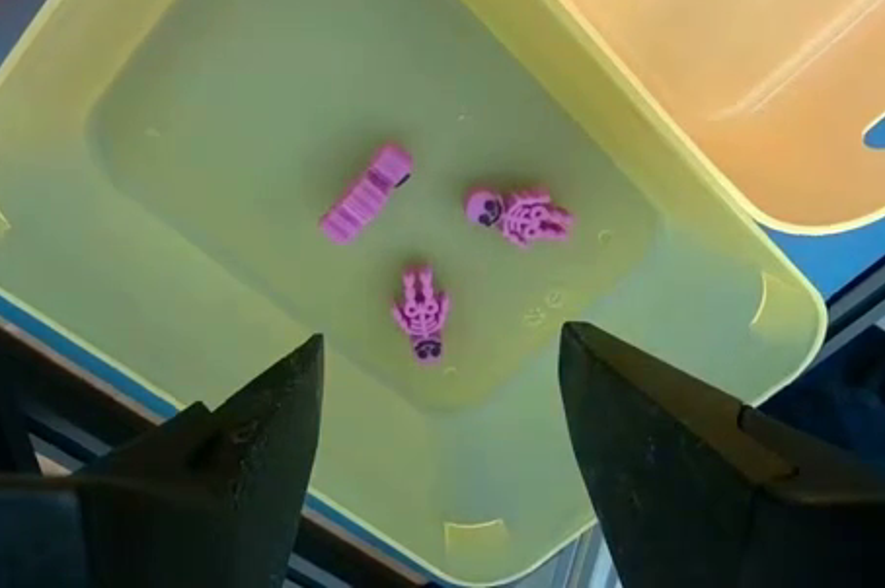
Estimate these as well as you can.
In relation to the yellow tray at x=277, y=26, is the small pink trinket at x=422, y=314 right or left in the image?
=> right
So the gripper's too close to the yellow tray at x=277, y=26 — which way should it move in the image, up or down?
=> down
